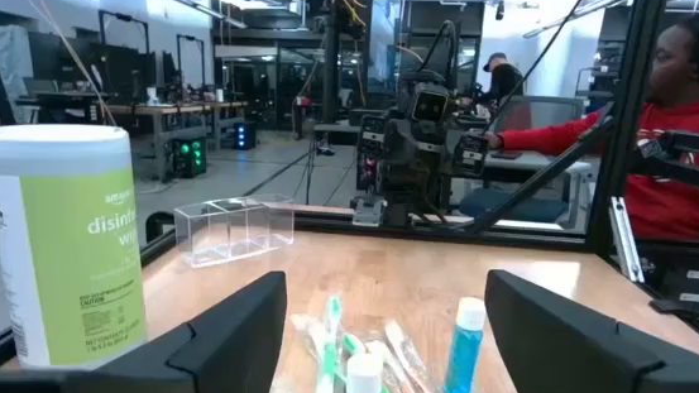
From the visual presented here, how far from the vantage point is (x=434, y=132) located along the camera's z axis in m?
0.585

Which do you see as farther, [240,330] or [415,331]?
[415,331]

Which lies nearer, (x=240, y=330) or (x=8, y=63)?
(x=240, y=330)

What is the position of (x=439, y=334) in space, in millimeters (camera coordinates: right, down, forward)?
(99, 152, 446)

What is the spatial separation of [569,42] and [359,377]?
552.4 cm

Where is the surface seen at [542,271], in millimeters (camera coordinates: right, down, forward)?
(300, 116, 631)

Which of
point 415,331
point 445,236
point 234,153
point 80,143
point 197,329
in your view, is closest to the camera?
point 197,329

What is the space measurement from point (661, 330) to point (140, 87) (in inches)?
187.73

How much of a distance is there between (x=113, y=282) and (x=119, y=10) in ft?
18.837

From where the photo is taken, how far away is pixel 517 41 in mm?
5093

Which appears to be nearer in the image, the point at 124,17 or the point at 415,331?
the point at 415,331

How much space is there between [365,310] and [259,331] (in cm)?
42.2

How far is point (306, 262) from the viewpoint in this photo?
62.0 centimetres

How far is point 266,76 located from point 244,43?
1.688ft

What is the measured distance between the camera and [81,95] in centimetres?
394.0

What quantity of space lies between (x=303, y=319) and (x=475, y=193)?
1675mm

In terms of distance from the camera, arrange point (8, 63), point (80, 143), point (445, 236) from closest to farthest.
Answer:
point (80, 143)
point (445, 236)
point (8, 63)

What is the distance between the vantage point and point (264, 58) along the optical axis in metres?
5.541

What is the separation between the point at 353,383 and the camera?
247 mm

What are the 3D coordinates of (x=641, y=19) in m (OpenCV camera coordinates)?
(0.435, -0.263, 0.618)

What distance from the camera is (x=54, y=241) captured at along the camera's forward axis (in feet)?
1.025

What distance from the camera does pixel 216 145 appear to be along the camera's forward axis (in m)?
5.785

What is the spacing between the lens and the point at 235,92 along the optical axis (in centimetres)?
563.4
